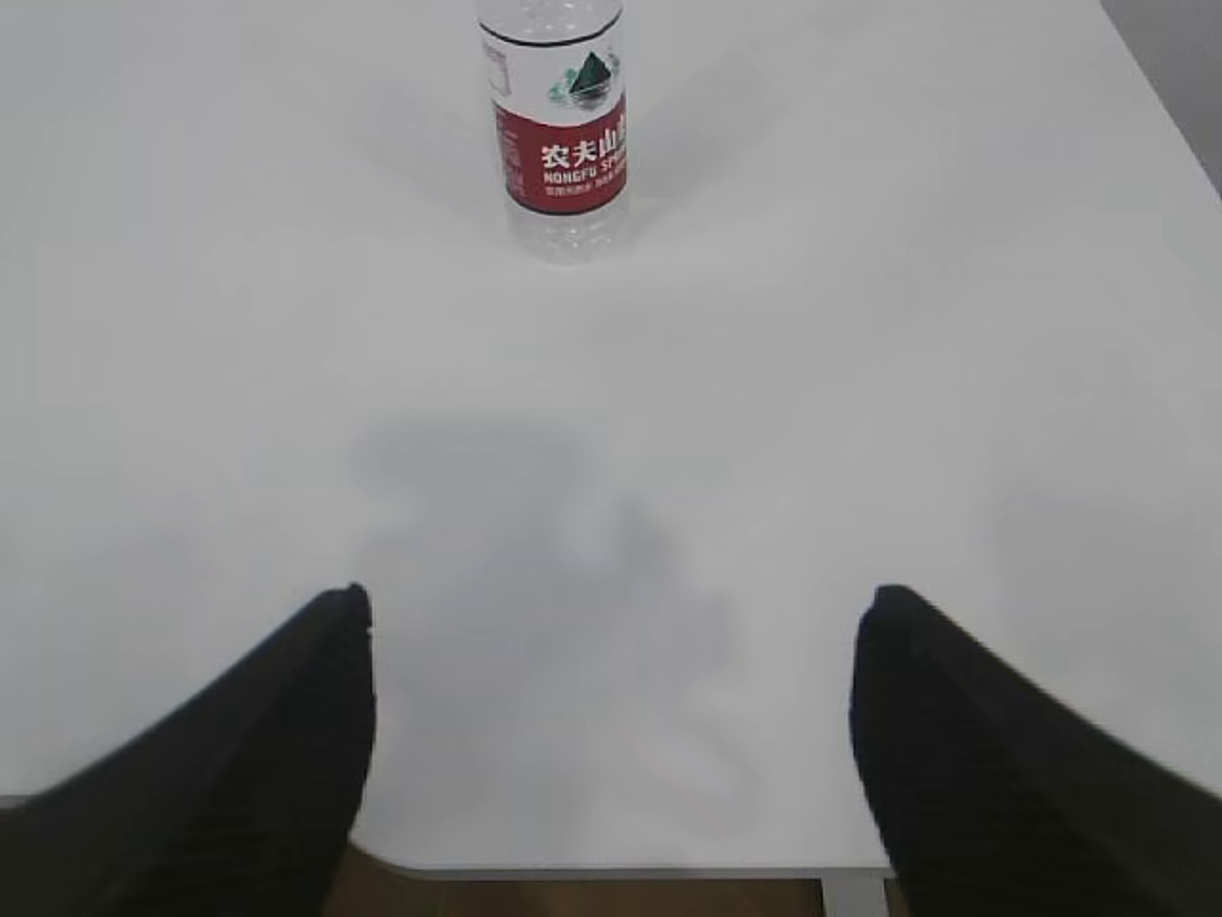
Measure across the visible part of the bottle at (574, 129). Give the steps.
Real size ≈ 6.2 cm
Endpoints: (497, 133), (625, 128)
Size in pixels = sqrt((625 - 497)^2 + (133 - 128)^2) = 128 px
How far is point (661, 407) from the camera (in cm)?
44.8
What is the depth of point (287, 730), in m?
0.089
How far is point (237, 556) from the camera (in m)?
0.406
